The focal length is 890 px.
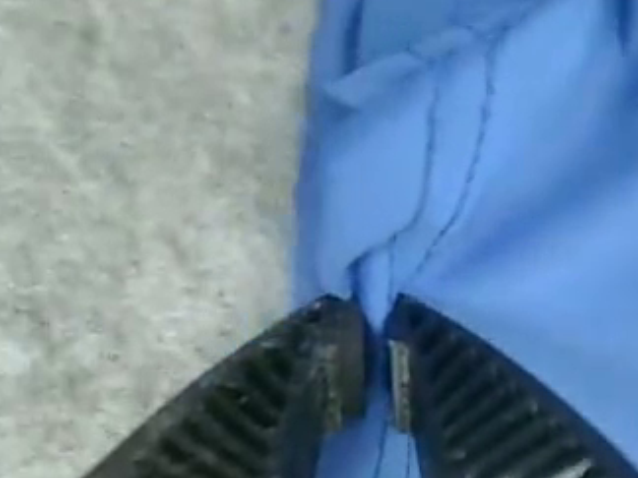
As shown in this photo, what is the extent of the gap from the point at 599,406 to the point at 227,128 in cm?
7.1

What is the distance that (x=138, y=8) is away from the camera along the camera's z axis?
11.7 cm

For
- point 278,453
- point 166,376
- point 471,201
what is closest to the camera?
point 278,453

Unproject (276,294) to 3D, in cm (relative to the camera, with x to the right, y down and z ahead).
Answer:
(-0.6, 0.8, 13.6)

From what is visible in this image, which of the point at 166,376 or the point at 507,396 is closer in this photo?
the point at 507,396

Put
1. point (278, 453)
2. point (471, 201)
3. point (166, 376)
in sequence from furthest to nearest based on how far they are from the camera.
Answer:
1. point (166, 376)
2. point (471, 201)
3. point (278, 453)

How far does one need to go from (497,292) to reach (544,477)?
0.038 metres

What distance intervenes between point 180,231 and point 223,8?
34 mm

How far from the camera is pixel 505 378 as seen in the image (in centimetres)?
10.8

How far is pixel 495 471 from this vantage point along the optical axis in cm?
9.5

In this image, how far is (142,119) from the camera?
12.4 cm

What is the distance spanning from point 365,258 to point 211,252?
0.91 inches

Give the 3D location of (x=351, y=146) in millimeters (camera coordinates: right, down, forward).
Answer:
(4, -12, 118)

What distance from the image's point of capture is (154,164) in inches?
5.01

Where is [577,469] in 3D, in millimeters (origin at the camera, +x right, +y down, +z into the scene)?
(27, 24, 93)

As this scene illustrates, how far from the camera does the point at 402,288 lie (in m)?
0.129

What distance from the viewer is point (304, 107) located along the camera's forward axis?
12.0cm

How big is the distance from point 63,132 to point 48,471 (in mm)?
63

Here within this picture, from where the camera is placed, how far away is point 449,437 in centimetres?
10.2

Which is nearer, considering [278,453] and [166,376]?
[278,453]

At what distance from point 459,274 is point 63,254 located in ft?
0.190

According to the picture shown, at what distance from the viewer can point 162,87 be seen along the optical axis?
0.122 metres
